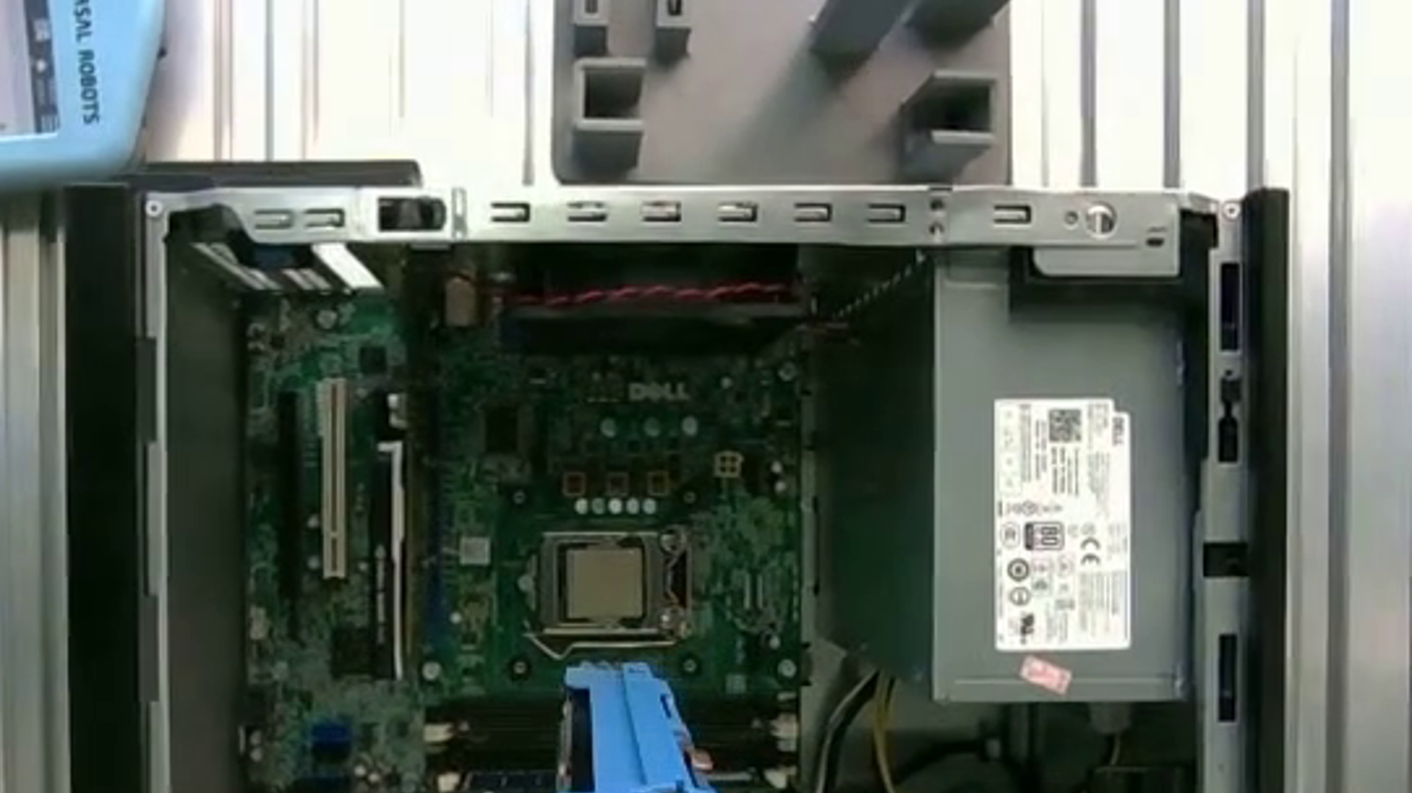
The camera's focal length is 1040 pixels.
I'd like the distance from the camera to the white sticker seen at (x=1060, y=447). Give it in m. Round it. Answer in a sentence. Along the camera's viewing axis, the white sticker seen at (x=1060, y=447) is 0.32 metres out.
How broad is the white sticker seen at (x=1060, y=447), in m? Round it. Answer in a sentence. The width of the white sticker seen at (x=1060, y=447) is 0.04 metres.
How long is it, the white sticker seen at (x=1060, y=447), in m? Round it. Answer in a sentence. The longest visible dimension of the white sticker seen at (x=1060, y=447) is 0.08 metres.
